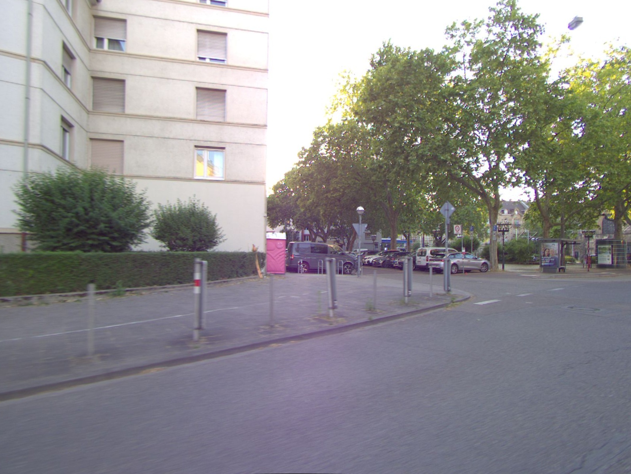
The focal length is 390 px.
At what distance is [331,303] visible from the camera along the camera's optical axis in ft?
26.5

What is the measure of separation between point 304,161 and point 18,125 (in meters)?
28.8

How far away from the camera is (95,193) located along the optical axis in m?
11.0

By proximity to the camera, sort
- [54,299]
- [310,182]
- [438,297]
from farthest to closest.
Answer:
[310,182] → [438,297] → [54,299]

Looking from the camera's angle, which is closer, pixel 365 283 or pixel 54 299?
pixel 54 299

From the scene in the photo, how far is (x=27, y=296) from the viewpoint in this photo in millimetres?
8554

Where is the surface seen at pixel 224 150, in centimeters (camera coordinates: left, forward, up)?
(491, 2073, 446)

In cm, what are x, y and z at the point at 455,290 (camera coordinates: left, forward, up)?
(-446, 1262, -164)

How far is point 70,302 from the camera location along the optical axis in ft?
27.7

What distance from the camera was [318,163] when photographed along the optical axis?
131 ft

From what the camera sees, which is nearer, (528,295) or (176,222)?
(528,295)

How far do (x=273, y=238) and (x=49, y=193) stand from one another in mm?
12256

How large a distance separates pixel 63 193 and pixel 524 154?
84.3ft

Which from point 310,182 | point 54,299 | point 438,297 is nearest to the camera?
point 54,299

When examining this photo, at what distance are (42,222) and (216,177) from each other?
10.4m

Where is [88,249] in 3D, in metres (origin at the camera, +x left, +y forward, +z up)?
(6.97, 11.66, -0.36)

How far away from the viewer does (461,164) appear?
28207 mm

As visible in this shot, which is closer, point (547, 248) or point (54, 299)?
point (54, 299)

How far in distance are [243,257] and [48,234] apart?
6.86 meters

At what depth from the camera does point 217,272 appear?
13928 millimetres

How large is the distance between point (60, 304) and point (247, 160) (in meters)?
14.0

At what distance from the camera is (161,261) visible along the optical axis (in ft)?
37.8

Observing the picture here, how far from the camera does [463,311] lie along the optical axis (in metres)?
9.00
